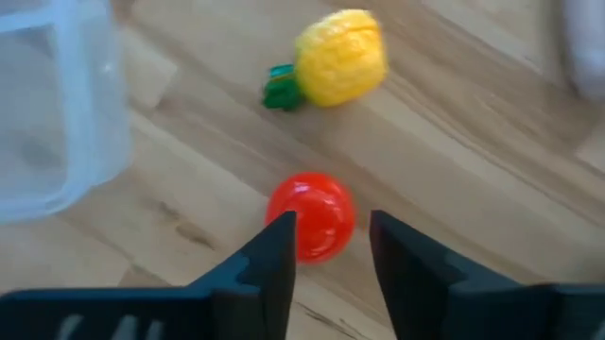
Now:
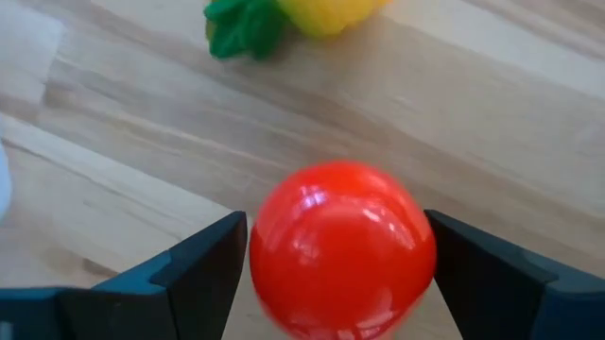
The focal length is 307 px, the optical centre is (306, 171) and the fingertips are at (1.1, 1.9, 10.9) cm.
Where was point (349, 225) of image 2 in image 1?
[317, 202]
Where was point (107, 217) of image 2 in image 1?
[186, 183]
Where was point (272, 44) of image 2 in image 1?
[296, 107]
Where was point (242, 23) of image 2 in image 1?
[283, 95]
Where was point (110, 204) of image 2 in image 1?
[189, 175]
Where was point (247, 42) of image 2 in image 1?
[284, 103]
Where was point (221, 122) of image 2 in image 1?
[259, 139]
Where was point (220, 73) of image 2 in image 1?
[264, 112]
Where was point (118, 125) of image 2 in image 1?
[199, 129]
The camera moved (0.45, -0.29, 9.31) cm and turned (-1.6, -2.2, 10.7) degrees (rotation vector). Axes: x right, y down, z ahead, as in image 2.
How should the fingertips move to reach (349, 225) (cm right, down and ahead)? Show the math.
Same point in image 1: (317, 202)
Lens distortion: small
With the camera's turn undone = (317, 202) rotated by (1.6, 2.2, -10.7) degrees = (333, 190)
Shift in y = 190 - 225 = -35 px
Pixels from centre = 190 - 171 = 19 px
Depth = (focal length * move down - pixels from centre * move ahead) / shift = (307 * (-0.29) - 19 * 9.31) / (-35) = (-89.03 - 176.89) / (-35) = -265.92 / (-35) = 7.6 cm
Right of the camera = (x - centre x) * depth / focal length = (349 - 306) * 7.6 / 307 = 1.1 cm
Down from the camera = (y - centre y) * depth / focal length = (225 - 171) * 7.6 / 307 = 1.3 cm
Offset = (right, down, depth) - fingertips = (1.1, 1.3, 7.6) - (1.1, 1.9, 10.9) = (0.0, -0.6, -3.3) cm
Between the fingers? maybe
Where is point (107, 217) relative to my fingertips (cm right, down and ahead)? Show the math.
Same point in image 1: (186, 183)
Lens distortion: small
With the camera's turn undone = (186, 183) rotated by (1.6, 2.2, -10.7) degrees = (203, 195)
Shift in x = 203 - 107 = 96 px
Pixels from centre = 203 - 306 = -103 px
Depth = (focal length * move right - pixels from centre * move ahead) / shift = (307 * 0.45 - (-103) * 9.31) / 96 = (138.15 - (-958.93)) / 96 = 1097.08 / 96 = 11.4 cm
Right of the camera: about -7.5 cm
Down from the camera: about 1.8 cm
Offset = (right, down, depth) - fingertips = (-7.5, 1.8, 11.4) - (1.1, 1.9, 10.9) = (-8.6, -0.1, 0.5) cm
Between the fingers? no
